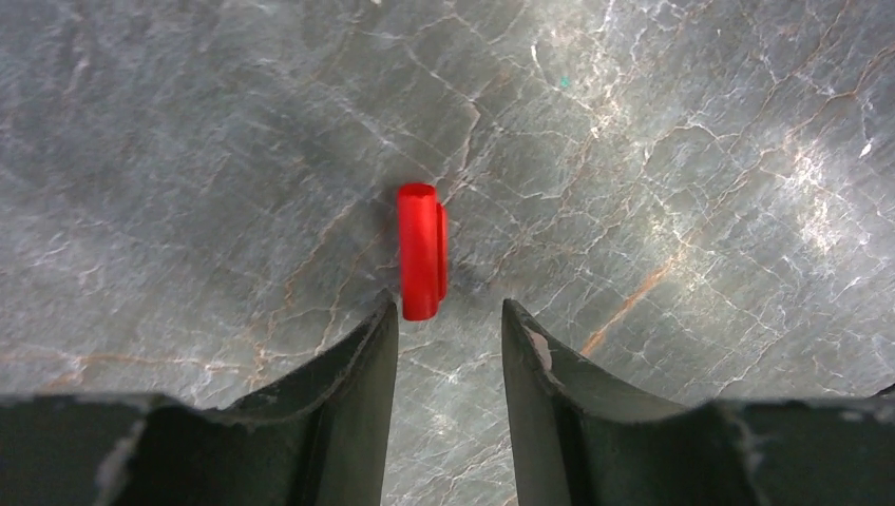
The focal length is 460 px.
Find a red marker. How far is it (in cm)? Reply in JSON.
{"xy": [420, 211], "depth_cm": 12.6}
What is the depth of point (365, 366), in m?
0.095
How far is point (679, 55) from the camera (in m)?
0.129
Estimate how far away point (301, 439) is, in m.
0.058
